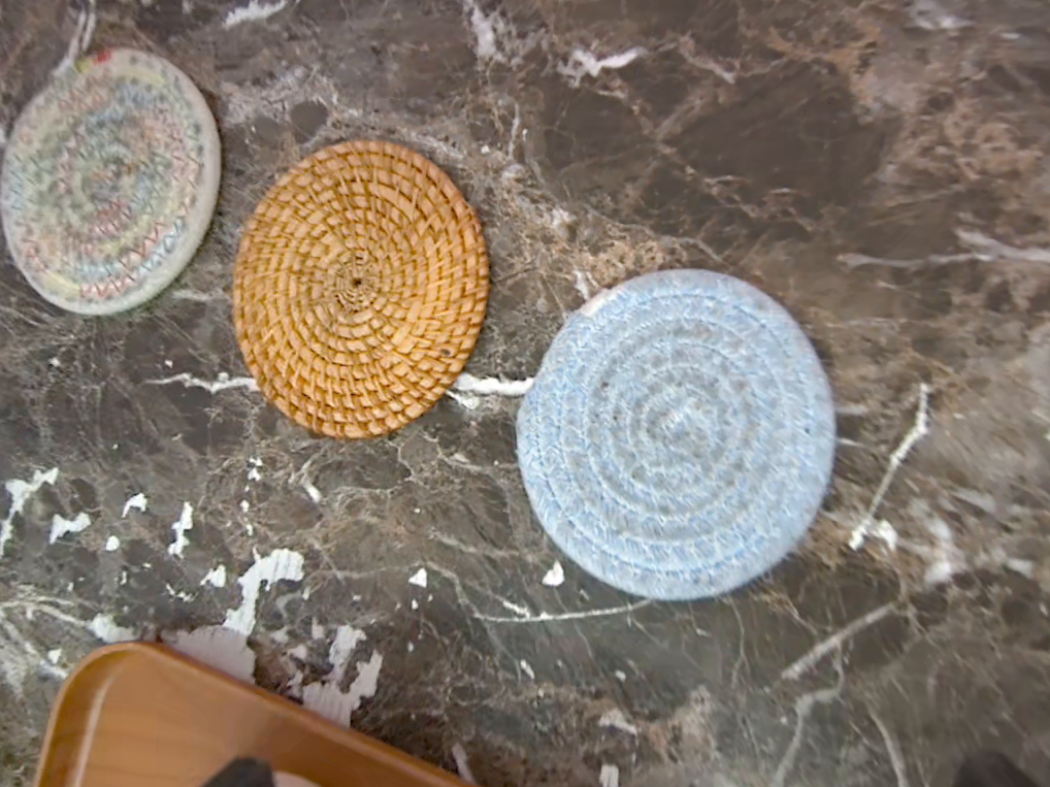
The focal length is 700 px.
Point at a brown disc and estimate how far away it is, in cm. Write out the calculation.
Position in the image: (360, 274)
Edges: (335, 435), (384, 142)
Apparent size = √((384 − 335)² + (435 − 142)²) = 297 px
True size ≈ 10.7 cm
Depth = focal length × true size ÷ apparent size = 700 × 10.7 ÷ 297 = 25.2 cm
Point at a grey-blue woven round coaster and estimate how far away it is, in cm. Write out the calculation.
Position in the image: (676, 425)
Edges: (609, 584), (752, 286)
Apparent size = √((752 − 609)² + (584 − 286)²) = 331 px
True size ≈ 10.6 cm
Depth = focal length × true size ÷ apparent size = 700 × 10.6 ÷ 331 = 22.4 cm
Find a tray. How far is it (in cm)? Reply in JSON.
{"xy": [154, 721], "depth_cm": 27.4}
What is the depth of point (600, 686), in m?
0.244
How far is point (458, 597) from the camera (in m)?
0.257
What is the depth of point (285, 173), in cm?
27.5
